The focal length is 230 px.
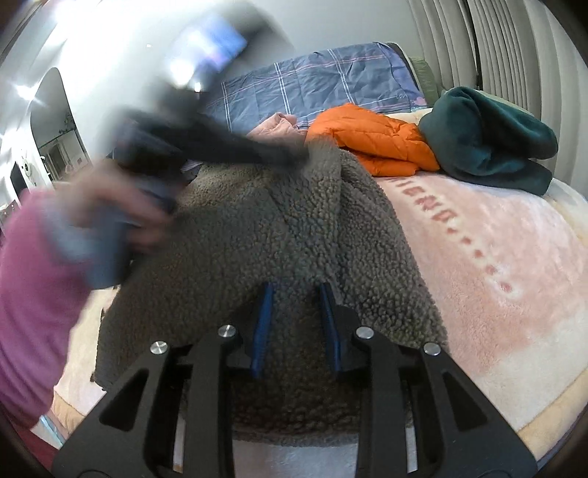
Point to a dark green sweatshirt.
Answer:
[489,143]

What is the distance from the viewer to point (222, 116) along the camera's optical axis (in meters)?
1.045

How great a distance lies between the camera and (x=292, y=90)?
97.2 cm

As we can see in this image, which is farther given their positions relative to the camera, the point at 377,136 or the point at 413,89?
the point at 413,89

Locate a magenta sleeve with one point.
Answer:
[33,294]

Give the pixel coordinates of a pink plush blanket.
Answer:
(496, 257)

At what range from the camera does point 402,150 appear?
1.058 ft

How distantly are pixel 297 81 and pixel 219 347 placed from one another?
3.998 feet

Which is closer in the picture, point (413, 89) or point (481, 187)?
point (481, 187)

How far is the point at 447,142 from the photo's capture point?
0.263 meters

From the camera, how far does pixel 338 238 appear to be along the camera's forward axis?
0.473 ft

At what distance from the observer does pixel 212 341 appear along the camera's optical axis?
0.073m

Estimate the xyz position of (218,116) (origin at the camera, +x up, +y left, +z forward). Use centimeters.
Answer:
(64.5, 40.4, 104.9)

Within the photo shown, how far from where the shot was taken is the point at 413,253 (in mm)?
211

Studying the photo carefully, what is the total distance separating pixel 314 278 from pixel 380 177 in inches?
11.95

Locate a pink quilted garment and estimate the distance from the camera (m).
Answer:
(279,127), 0.438 m

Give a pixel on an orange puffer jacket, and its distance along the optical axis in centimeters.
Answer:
(375, 143), 33.1 centimeters

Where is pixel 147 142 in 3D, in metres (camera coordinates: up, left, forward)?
(0.047, 0.073, 0.089)

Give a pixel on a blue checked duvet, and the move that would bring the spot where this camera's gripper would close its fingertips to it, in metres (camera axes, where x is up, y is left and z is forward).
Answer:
[312, 81], offset (0.819, -0.098, 0.820)

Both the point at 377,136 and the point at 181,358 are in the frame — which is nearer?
the point at 181,358

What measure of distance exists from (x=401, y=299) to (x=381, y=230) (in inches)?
2.17

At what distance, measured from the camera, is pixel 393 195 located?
30.1cm
